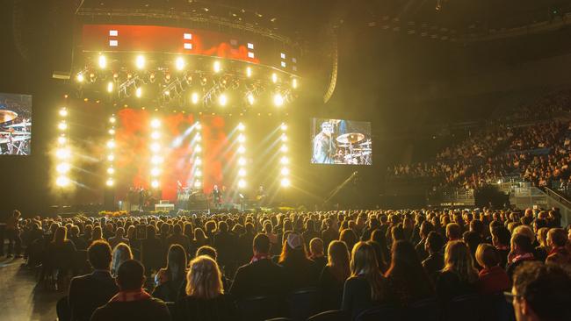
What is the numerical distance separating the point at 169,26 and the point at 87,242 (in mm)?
14624

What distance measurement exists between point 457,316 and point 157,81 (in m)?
23.9

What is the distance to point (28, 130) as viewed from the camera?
72.6 feet

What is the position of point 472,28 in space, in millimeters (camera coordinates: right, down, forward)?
(12973, -9188, 30375)

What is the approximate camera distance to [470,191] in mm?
24344

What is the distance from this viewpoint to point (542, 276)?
5.55 feet

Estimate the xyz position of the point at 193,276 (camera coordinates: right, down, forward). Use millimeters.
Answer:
(-746, 946, 3551)

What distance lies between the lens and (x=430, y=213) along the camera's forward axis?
44.4 feet

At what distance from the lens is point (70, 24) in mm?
9797

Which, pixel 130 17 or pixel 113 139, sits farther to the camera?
pixel 113 139

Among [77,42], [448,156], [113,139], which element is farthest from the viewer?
[448,156]

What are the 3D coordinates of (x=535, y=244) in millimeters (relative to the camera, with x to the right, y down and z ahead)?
(4425, 1485, 7738)

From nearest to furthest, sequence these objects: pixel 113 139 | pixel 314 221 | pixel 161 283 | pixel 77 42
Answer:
1. pixel 161 283
2. pixel 314 221
3. pixel 77 42
4. pixel 113 139

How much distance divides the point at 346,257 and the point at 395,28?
26211 mm

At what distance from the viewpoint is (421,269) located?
4.19m

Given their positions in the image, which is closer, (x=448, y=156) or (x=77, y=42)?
(x=77, y=42)

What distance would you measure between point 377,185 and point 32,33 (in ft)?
80.7

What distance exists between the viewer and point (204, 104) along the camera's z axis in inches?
1133

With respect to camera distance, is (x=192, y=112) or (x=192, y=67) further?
(x=192, y=112)

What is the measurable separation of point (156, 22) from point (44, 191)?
33.8 feet

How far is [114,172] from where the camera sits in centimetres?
2639

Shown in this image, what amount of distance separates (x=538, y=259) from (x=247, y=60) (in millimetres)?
19788

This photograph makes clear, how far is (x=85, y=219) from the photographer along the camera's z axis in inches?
658
